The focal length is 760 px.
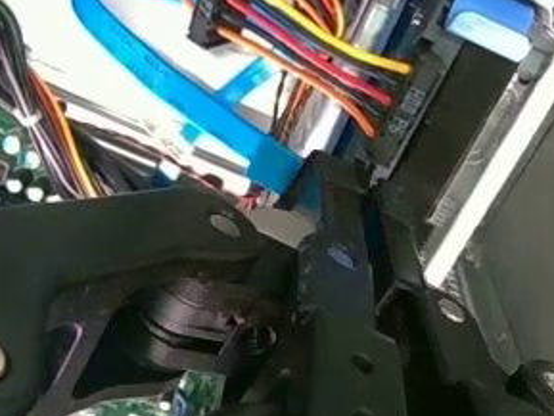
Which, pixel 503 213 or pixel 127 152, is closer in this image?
pixel 127 152

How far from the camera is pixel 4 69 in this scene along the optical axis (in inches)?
9.86

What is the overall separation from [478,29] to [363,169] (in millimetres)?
37

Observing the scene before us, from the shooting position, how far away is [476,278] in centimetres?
31.3

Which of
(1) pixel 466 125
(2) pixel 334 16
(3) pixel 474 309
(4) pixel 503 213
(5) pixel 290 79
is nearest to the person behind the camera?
(1) pixel 466 125

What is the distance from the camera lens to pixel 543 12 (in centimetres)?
15.3

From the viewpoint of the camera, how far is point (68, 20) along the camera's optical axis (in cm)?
32.1

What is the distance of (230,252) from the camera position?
108 millimetres

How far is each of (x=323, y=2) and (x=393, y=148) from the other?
0.225 ft

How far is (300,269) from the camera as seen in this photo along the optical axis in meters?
0.111

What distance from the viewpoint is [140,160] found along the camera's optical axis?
27.8 centimetres

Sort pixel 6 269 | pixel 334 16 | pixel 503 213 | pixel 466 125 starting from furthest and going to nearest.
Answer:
pixel 503 213 → pixel 334 16 → pixel 466 125 → pixel 6 269

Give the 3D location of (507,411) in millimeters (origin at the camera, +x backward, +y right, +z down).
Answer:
(-96, 30, 26)

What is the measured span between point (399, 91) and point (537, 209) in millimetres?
151

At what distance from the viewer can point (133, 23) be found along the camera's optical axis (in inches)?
12.56

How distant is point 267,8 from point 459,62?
0.042 meters

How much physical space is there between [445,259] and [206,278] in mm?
86

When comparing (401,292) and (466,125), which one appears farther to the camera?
(466,125)

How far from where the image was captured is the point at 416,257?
139 millimetres

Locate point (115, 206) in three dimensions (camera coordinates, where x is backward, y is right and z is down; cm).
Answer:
(-10.3, -2.1, 0.0)

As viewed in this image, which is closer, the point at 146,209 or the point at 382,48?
the point at 146,209

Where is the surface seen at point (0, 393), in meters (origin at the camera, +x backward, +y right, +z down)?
(-0.067, -0.024, 0.016)

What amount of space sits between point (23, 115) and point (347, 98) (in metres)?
0.136
